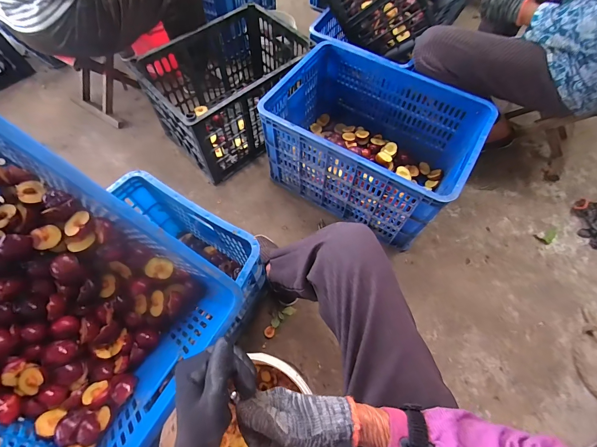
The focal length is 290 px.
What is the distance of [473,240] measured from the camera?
0.909 metres

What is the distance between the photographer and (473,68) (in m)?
0.765

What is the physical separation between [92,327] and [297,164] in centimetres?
62.7

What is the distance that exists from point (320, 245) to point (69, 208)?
0.437 metres

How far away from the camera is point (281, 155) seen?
87.3cm

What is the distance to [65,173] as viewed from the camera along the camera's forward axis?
1.199 ft

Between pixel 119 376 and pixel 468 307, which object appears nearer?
pixel 119 376

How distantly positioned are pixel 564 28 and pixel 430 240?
2.053ft

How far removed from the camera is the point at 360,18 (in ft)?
3.232

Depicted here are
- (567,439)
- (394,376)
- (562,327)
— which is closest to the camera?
(394,376)

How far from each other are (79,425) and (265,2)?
60.87 inches

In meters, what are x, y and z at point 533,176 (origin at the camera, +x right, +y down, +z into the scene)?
(0.831, -0.167, 1.025)

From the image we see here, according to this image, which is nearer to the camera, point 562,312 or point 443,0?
point 562,312

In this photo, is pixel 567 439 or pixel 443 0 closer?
pixel 567 439

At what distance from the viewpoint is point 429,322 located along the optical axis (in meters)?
0.811

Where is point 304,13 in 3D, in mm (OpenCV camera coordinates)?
(34, -1121, 1540)

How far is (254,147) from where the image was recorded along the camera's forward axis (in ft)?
3.399

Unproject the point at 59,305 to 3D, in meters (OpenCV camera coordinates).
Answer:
(-0.417, 0.143, 0.506)

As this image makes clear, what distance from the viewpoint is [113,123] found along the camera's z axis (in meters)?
1.105

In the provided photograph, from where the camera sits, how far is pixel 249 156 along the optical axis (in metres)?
1.052

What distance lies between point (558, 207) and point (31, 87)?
6.655ft

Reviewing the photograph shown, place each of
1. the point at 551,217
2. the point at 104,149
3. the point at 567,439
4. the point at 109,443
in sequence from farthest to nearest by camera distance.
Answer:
1. the point at 104,149
2. the point at 551,217
3. the point at 567,439
4. the point at 109,443

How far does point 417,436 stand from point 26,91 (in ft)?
5.562
